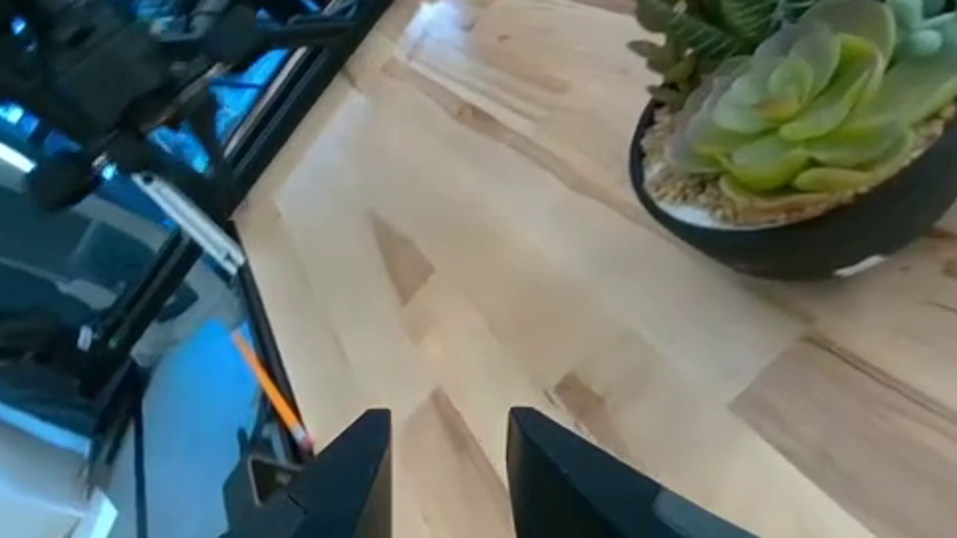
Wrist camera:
Question: How far should the end effector advance along its axis to be level with the plant at (801, 118)?
A) 0.088 meters
B) 0.047 meters
Answer: A) 0.088 meters

Question: Measure the sideways offset of the plant at (801, 118) from the jaws.
A) left: 0.100 meters
B) right: 0.100 meters
Answer: B) right: 0.100 meters

